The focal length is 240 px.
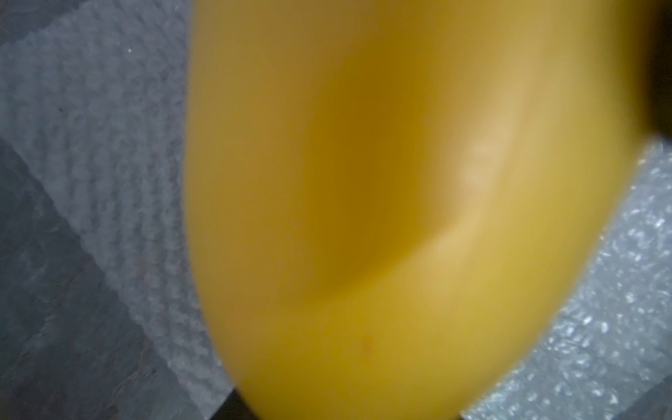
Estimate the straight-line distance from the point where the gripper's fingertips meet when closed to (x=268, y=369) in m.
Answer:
0.030

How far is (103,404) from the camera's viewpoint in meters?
0.110

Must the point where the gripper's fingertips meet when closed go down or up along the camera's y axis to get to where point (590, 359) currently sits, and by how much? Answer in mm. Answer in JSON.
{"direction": "down", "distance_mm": 21}

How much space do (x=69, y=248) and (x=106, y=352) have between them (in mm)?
48

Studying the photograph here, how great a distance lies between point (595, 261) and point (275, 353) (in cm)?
16.0

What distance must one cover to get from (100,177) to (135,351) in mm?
77

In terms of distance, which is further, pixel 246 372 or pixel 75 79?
pixel 75 79

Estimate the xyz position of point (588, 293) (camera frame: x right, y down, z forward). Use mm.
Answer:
(129, 39, 119)

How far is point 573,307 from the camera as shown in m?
0.119

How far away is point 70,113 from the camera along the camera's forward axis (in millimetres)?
103

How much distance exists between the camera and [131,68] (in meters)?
0.104

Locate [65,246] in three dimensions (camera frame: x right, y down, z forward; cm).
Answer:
(-12.1, 1.5, 10.6)

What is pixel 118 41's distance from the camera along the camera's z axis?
10.4cm

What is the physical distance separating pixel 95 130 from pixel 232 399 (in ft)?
0.394

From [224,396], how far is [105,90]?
143mm

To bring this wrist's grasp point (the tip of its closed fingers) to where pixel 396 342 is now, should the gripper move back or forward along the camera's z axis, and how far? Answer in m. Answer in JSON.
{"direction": "back", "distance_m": 0.042}

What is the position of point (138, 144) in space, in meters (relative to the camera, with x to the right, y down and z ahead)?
(-0.088, -0.028, 0.105)

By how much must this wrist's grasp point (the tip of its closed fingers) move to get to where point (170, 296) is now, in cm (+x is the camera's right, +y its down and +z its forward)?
(-7.7, -1.3, 1.5)

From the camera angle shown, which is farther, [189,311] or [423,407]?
[189,311]

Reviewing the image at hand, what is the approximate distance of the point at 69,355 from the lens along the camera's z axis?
10.8 centimetres

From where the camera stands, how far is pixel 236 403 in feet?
0.201

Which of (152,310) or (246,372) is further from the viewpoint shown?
(152,310)

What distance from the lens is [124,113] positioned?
105mm

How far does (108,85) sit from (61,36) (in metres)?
0.027

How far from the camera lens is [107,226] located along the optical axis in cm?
10.6
